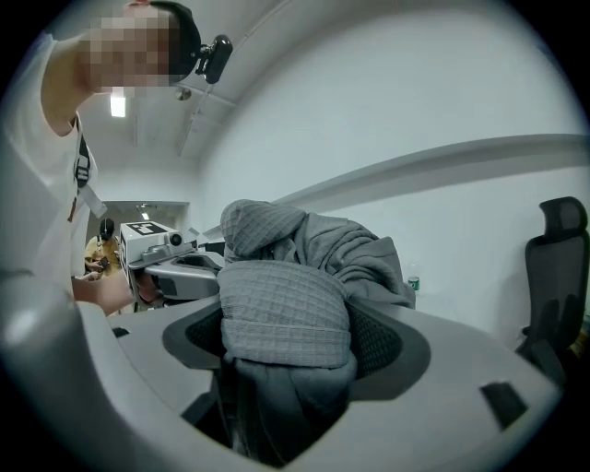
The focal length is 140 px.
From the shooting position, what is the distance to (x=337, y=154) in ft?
2.381

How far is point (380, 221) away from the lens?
2.447 ft

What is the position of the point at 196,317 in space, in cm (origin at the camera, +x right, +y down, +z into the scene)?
(-4.5, 4.0, 5.2)

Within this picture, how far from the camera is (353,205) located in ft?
2.773

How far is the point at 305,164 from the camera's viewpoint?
2.892ft

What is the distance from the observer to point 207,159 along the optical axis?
7.038ft

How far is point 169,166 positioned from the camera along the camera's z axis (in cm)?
213.9

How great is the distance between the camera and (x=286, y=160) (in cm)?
99.3

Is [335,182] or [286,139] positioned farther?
[286,139]

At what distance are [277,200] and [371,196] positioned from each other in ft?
2.274

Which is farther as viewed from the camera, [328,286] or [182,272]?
[182,272]

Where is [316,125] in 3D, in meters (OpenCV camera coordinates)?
(0.165, -0.715, 0.788)

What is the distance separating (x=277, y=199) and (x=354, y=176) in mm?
595

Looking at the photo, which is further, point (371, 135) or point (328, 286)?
point (371, 135)

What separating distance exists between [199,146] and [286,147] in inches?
94.66

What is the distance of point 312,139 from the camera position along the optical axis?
2.692 ft

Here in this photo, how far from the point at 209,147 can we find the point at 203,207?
1.142 metres

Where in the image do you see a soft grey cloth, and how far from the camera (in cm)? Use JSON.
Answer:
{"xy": [285, 318], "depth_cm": 5.9}
